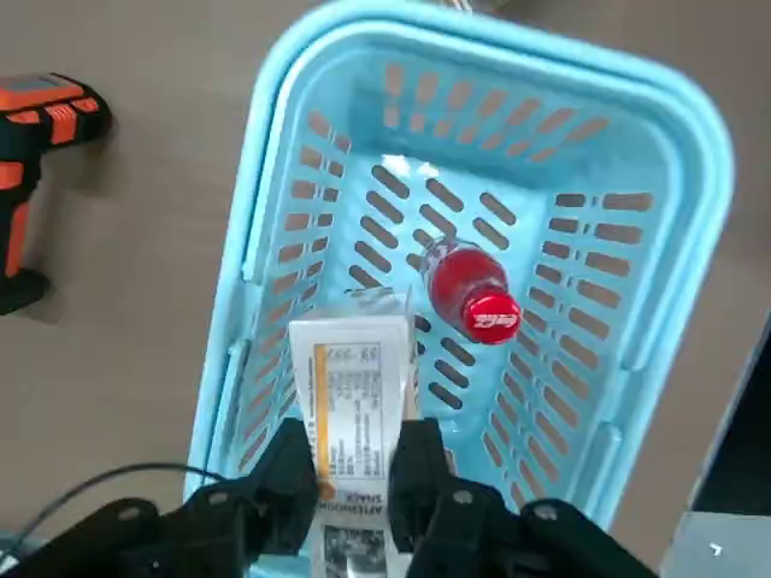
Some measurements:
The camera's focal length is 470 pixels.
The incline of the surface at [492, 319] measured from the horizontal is 2 degrees.
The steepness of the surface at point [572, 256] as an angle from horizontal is 86 degrees.
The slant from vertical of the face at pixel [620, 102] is 12 degrees.
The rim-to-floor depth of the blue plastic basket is 7.1 in.
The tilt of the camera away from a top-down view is 11 degrees.
